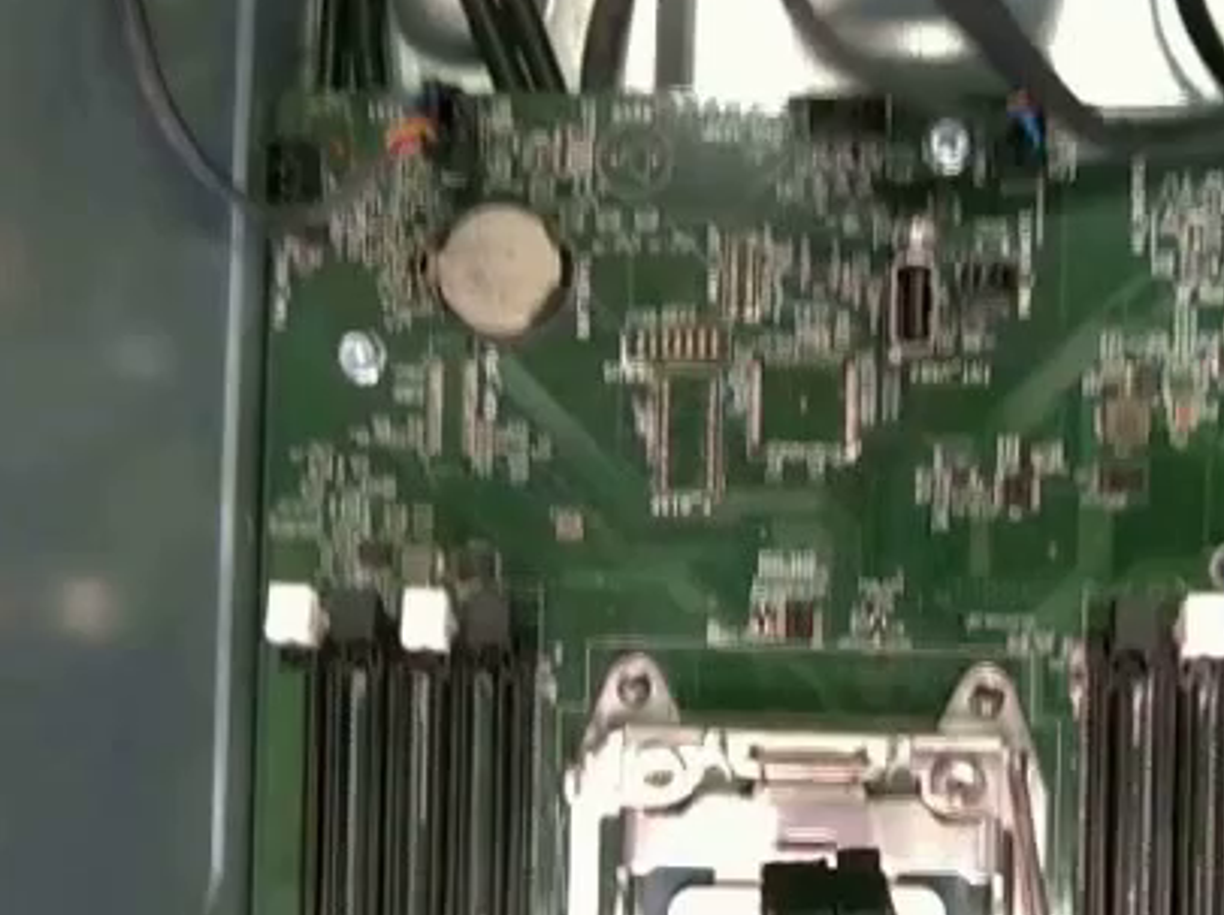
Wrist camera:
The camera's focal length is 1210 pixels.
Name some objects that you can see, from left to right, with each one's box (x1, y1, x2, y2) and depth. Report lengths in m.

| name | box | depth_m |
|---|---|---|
| silver screw | [338, 329, 387, 387] | 0.195 |
| silver screw | [925, 118, 973, 178] | 0.193 |
| silver screw | [928, 755, 988, 809] | 0.185 |

